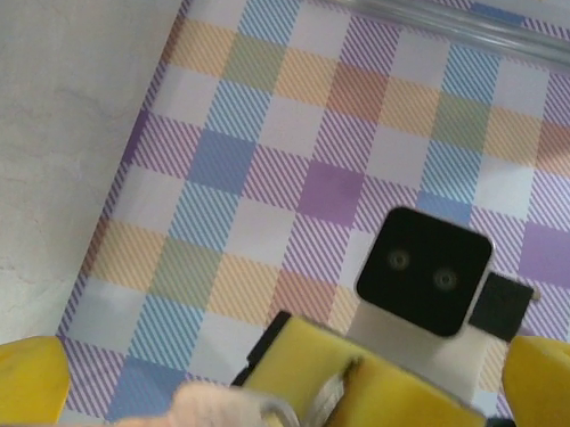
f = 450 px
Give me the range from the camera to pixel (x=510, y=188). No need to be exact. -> 28 inches.
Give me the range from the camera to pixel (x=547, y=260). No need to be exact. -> 27 inches.
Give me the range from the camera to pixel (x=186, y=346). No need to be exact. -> 25 inches.
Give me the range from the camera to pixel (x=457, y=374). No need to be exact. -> 6 inches.
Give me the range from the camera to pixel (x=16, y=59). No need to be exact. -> 13 inches.
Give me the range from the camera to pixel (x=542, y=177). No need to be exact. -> 28 inches.
